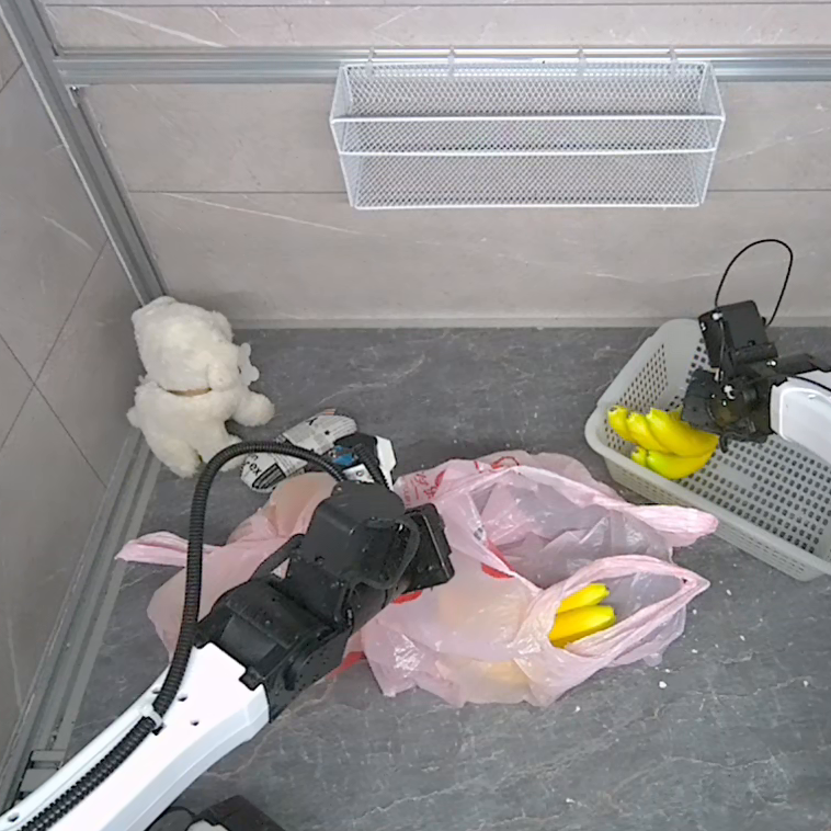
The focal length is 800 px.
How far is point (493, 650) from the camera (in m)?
0.74
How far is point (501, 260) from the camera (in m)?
1.18
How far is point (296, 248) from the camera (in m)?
1.17
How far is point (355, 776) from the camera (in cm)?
82.2
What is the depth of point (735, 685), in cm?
88.2
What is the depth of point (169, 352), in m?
0.94
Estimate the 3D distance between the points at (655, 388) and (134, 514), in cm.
71.3
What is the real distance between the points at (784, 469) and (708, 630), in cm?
25.8
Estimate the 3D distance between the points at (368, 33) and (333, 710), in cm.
76.3
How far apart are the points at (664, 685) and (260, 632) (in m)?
0.51
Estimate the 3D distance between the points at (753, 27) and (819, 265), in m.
0.40
